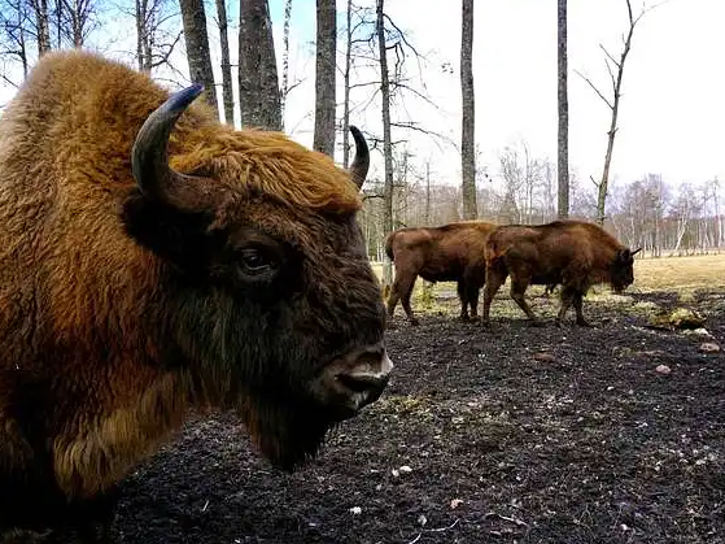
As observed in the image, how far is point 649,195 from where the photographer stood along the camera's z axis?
249 ft

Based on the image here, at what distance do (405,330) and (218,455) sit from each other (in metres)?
6.74

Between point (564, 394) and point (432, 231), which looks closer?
point (564, 394)

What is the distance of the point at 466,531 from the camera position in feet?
10.5

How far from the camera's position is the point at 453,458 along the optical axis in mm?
4255

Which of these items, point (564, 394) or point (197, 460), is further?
point (564, 394)

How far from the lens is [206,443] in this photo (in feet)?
15.8

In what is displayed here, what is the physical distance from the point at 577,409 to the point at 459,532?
8.85 ft

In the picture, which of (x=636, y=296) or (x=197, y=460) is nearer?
(x=197, y=460)

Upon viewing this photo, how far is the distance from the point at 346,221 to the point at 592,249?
10894mm

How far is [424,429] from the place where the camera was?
4945 mm

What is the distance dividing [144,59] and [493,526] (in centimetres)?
1646

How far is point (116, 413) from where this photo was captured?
7.93 feet

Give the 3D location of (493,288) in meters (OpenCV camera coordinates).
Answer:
(2.85, 0.37, 11.32)

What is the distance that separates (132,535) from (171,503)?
0.41 m

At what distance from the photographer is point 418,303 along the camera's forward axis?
1587 cm

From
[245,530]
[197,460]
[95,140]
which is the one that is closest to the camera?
[95,140]

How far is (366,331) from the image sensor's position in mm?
2163

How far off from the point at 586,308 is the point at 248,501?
12.5 m

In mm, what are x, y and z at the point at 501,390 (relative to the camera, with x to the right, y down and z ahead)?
(1639, 1391, 6140)

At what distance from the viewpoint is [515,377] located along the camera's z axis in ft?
22.1

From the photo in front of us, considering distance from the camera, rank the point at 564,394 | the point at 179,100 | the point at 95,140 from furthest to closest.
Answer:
the point at 564,394 → the point at 95,140 → the point at 179,100

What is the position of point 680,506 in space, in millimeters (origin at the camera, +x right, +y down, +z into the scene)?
(2080, 1537, 3345)
